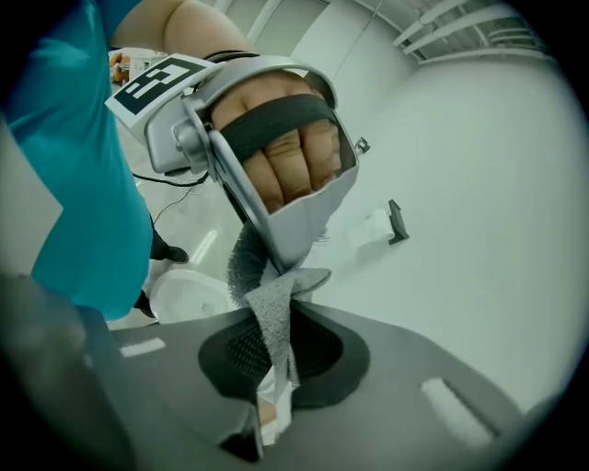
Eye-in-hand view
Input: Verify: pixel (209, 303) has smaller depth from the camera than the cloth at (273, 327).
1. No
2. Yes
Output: 1
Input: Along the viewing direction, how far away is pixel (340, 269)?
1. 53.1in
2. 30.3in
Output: 2
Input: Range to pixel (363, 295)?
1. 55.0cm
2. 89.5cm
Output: 1
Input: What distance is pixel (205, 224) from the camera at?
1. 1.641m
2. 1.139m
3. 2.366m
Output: 2
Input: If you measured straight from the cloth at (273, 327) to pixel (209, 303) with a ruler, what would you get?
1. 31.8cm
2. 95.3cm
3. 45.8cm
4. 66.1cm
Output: 2
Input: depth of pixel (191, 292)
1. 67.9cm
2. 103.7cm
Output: 1
